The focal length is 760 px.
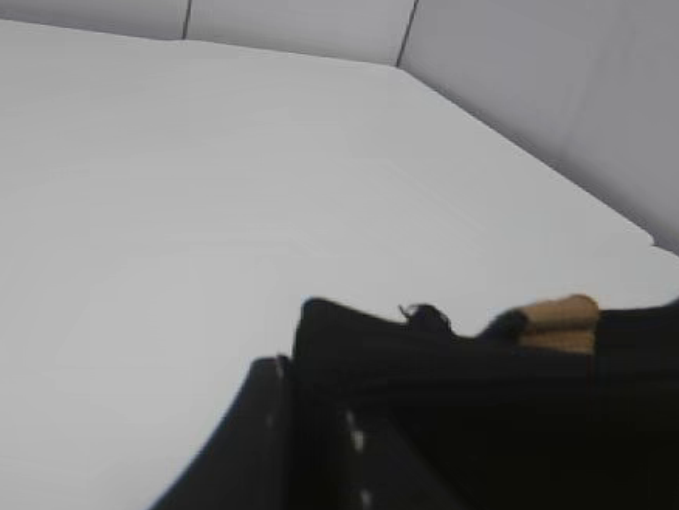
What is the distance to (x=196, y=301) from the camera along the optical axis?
1.387ft

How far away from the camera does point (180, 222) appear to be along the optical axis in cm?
49.9

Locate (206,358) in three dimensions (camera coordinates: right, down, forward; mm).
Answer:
(-67, 52, 382)

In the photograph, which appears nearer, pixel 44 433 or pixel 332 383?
pixel 332 383

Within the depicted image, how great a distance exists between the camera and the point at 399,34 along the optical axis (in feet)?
3.267

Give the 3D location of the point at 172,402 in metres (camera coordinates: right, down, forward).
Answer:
(-0.076, 0.067, 0.348)

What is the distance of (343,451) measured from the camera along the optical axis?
0.090 meters

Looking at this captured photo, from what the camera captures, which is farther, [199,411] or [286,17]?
[286,17]

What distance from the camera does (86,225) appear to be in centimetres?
46.0

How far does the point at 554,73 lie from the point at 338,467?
824 millimetres

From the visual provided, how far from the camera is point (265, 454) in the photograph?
8.8cm

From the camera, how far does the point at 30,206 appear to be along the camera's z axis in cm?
46.0

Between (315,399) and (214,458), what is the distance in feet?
0.062

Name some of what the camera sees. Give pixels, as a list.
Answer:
- bag (600, 450)

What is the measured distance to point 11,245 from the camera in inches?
16.44

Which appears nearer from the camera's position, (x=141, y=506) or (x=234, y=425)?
(x=234, y=425)

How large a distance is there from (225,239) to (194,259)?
3.8 centimetres

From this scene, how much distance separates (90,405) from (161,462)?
0.138ft
